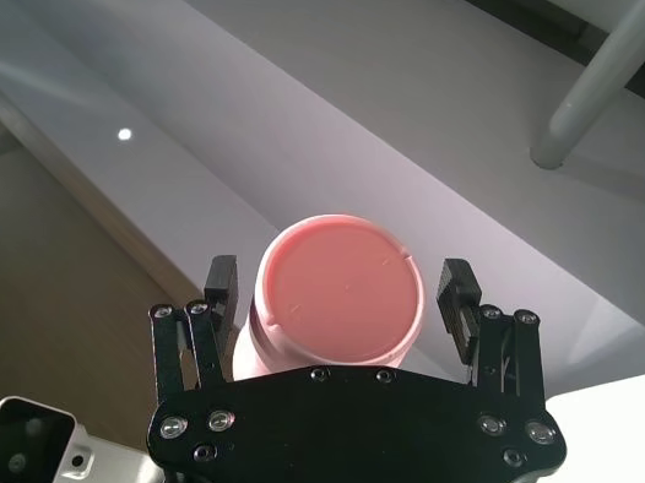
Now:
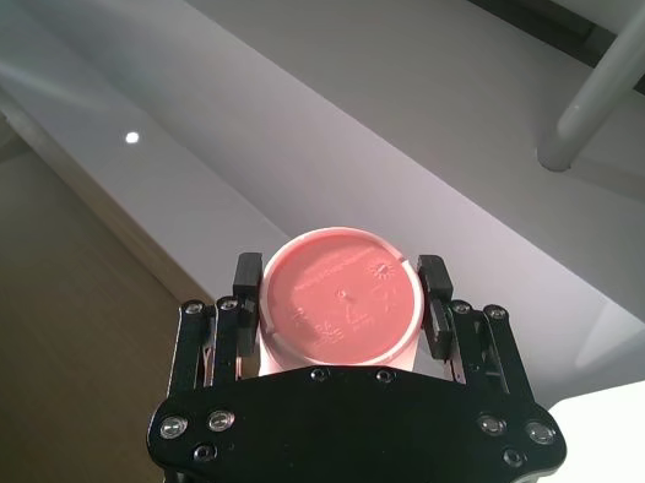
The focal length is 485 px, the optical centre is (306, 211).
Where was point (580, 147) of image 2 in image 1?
[573, 145]
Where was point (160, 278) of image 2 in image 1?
[153, 276]
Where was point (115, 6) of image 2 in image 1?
[108, 2]
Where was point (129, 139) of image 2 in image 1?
[121, 135]
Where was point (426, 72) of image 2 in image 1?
[420, 70]
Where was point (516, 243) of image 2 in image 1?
[509, 240]
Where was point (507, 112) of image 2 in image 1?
[500, 109]
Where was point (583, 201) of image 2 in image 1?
[575, 199]
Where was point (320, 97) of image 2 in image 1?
[314, 94]
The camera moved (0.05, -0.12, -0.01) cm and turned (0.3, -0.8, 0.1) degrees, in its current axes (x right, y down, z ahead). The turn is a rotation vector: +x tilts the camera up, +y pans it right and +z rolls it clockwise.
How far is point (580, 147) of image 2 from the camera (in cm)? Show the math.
Match in image 1: (573, 145)
Lens distortion: small
Corrected for the turn = (573, 145) rotated by (-0.3, 0.8, -0.1) degrees = (582, 147)
Parallax in x = 582 - 580 = 2 px, too small to triangulate
Estimated depth: about 62.6 cm
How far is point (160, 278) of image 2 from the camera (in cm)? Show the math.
Match in image 1: (153, 276)
Lens distortion: small
Corrected for the turn = (153, 276) rotated by (-0.3, 0.8, -0.1) degrees = (160, 279)
Parallax in y = 279 - 278 = 1 px, too small to triangulate
Estimated depth: about 127.4 cm
